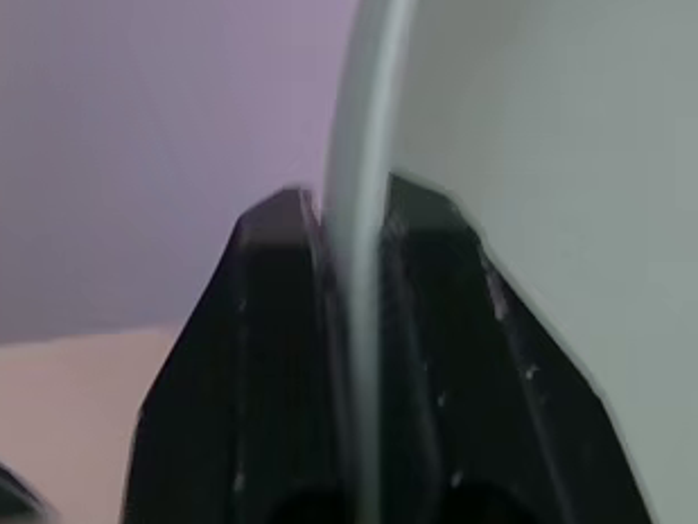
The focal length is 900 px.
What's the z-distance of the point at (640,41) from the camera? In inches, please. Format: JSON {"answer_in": 5.2}
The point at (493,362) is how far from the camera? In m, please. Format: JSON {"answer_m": 0.068}
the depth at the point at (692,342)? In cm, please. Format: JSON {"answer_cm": 14.9}
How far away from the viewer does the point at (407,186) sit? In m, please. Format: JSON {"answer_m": 0.079}
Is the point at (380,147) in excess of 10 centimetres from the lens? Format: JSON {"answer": false}
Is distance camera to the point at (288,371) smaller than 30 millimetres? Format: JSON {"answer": false}
